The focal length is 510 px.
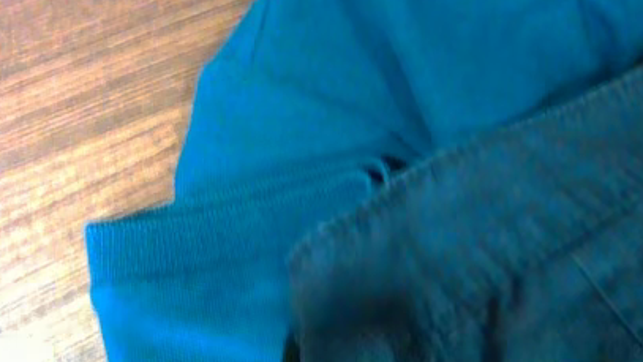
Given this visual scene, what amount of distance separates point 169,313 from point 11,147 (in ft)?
0.255

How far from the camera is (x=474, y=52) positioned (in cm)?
16.3

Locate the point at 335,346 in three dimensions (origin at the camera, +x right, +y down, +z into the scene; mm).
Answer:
(4, 41, 125)

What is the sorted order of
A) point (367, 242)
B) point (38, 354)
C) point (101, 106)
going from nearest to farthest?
point (367, 242) < point (38, 354) < point (101, 106)

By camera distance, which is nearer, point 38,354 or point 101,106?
point 38,354

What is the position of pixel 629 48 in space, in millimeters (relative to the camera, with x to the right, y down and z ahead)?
(105, -45, 171)

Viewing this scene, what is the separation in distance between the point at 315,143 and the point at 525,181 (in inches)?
2.50

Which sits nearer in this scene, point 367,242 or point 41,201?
point 367,242

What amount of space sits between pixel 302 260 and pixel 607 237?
83 mm

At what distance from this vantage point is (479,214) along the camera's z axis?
0.136m

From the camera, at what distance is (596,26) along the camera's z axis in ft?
0.558

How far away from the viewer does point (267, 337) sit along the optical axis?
0.477 ft

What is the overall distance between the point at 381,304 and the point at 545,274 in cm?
4.3

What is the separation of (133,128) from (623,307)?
155 millimetres

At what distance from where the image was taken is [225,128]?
0.535ft

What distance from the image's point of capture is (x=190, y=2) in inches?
7.41

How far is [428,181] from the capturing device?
0.140 m

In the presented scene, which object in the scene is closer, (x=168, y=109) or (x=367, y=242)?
(x=367, y=242)

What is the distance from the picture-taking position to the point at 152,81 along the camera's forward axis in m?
0.179

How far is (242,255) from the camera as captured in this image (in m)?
0.150

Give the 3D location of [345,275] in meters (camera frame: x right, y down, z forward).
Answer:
(0.006, 0.025, 0.131)

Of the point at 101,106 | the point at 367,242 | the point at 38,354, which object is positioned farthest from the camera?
the point at 101,106

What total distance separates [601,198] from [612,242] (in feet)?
0.046
